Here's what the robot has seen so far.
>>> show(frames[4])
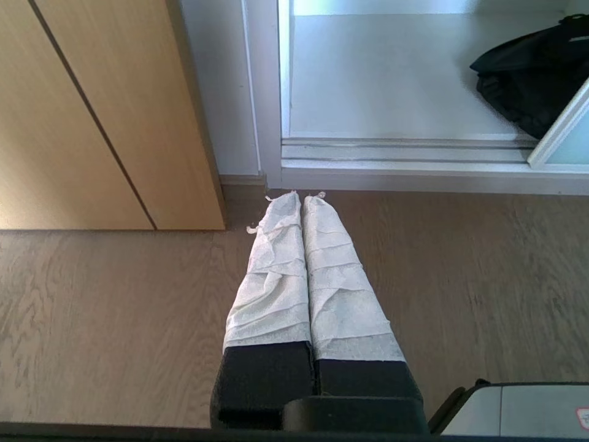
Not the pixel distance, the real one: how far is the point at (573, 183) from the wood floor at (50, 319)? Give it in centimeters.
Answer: 114.5
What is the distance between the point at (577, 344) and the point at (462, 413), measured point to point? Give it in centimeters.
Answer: 44.0
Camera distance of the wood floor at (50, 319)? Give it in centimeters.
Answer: 76.0
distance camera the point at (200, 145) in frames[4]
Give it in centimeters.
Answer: 63.6
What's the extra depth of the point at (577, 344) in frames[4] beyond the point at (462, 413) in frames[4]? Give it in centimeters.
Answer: 30.1
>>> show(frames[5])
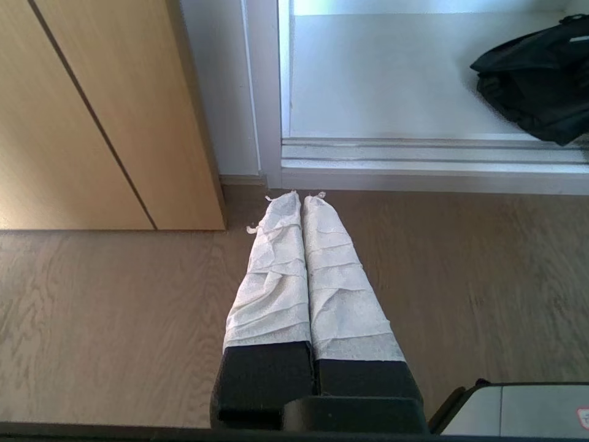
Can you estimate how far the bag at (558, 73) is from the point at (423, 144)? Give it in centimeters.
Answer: 28.7
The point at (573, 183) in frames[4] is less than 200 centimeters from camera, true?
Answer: Yes
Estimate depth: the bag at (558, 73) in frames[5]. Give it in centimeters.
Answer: 86.6
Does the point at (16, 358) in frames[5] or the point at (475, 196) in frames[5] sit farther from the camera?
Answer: point at (475, 196) in frames[5]
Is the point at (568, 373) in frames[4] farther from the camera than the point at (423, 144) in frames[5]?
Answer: No
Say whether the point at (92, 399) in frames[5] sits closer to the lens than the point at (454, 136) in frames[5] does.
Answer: Yes
